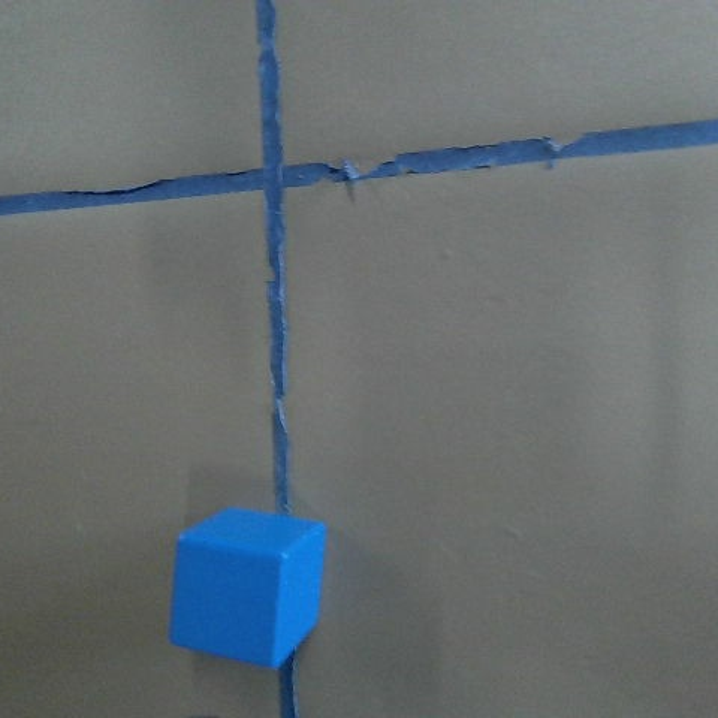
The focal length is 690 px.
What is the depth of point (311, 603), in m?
0.315
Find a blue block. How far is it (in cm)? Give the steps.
Pixel: (246, 594)
Edges: (240, 659), (254, 511)
Span in pixels = √((254 - 240)² + (659 - 511)²) = 149 px
Physical span ≈ 6.4 cm
Depth = focal length · physical span / span in pixels = 690 · 6.4 / 149 = 29.6 cm
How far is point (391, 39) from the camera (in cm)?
30.7
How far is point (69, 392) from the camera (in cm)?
35.7
